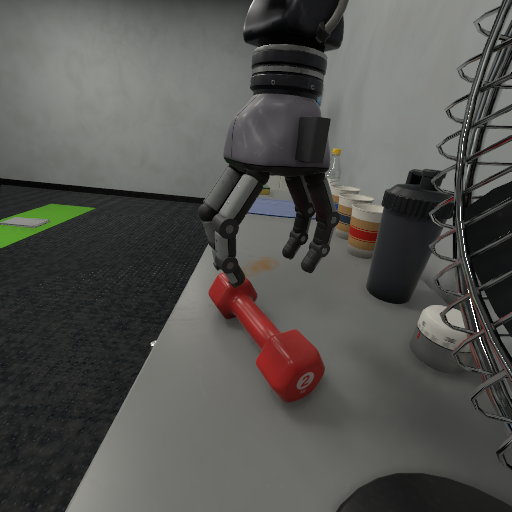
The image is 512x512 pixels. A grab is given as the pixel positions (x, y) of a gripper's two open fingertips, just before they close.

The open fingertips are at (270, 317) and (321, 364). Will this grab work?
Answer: No

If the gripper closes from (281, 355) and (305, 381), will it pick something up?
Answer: No

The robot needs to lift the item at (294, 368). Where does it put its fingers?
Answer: [[245, 368], [331, 369]]

